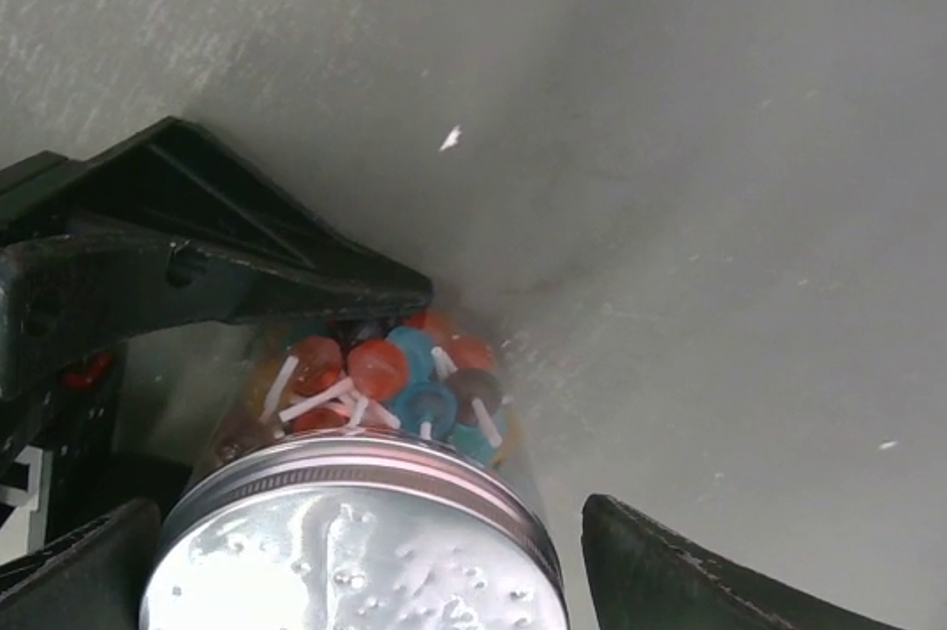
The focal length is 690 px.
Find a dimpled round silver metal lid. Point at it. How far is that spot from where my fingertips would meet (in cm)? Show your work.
Where the fingertips would meet: at (375, 509), depth ~ 14.9 cm
Dimpled round silver metal lid: at (354, 620), depth ~ 12.8 cm
Ahead = object depth - fingertip depth = 12.8 - 14.9 = -2.1 cm
Right of the fingertips ~ -0.3 cm
Down from the fingertips ~ 1.8 cm
Straight-line distance = sqrt(ahead**2 + right**2 + down**2) = sqrt((-2.1)**2 + (-0.3)**2 + 1.8**2) = 2.8 cm
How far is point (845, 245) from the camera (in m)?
0.188
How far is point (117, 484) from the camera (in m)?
0.222
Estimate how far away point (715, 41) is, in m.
0.166
